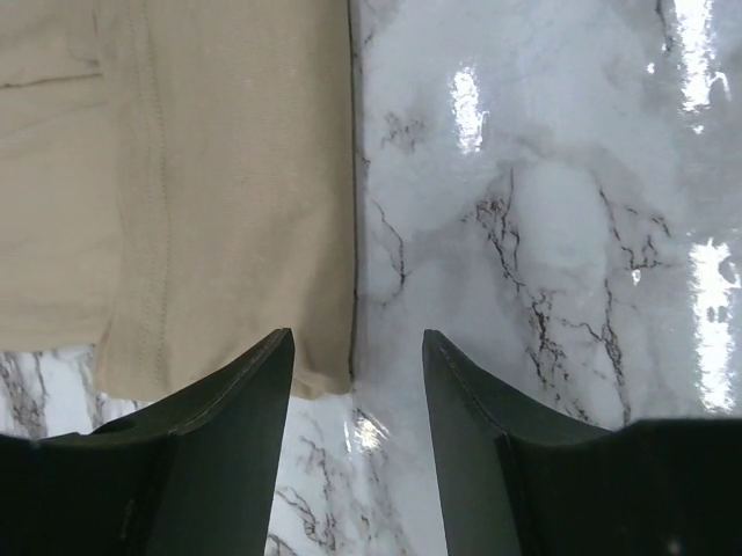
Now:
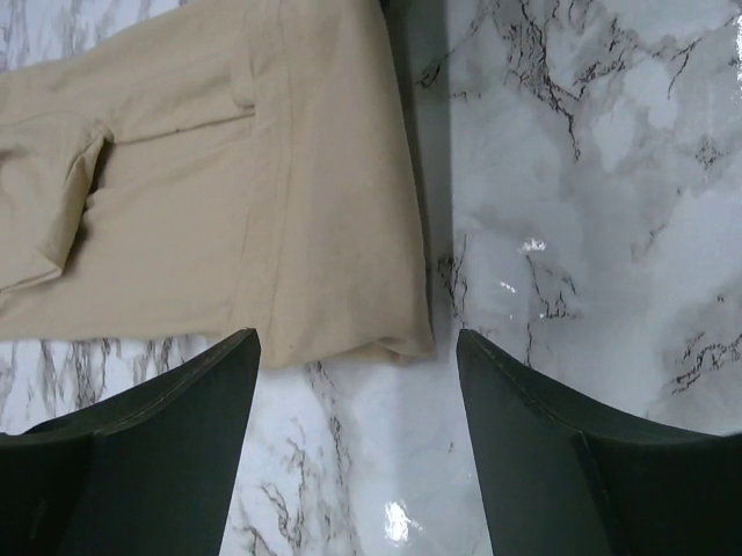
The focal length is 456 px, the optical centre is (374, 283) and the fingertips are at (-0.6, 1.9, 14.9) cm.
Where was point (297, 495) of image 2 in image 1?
[322, 497]
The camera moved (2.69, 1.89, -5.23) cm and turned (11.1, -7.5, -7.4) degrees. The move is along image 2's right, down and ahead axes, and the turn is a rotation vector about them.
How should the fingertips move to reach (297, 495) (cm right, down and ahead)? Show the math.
In image 1: (322, 497)
Lens distortion: small
With the camera's turn undone = (322, 497) rotated by (-11.1, 7.5, 7.4) degrees = (343, 608)
Disparity in y = 608 − 495 = 113 px
Pixels from centre = 608 − 283 = 325 px
Depth = (focal length × move down − pixels from centre × move ahead) ÷ disparity = (456 × 1.89 − 325 × (-5.23)) ÷ 113 = (861.84 − (-1699.75)) ÷ 113 = 2561.59 ÷ 113 = 22.7 cm
Right of the camera = (x − centre x) × depth ÷ focal length = (297 − 374) × 22.7 ÷ 456 = -3.8 cm
Down from the camera = (y − centre y) × depth ÷ focal length = (495 − 283) × 22.7 ÷ 456 = 10.6 cm
From the fingertips = (right, down, depth) − fingertips = (-3.8, 10.6, 22.7) − (-0.6, 1.9, 14.9) = (-3.2, 8.7, 7.8) cm
Between the fingers? no
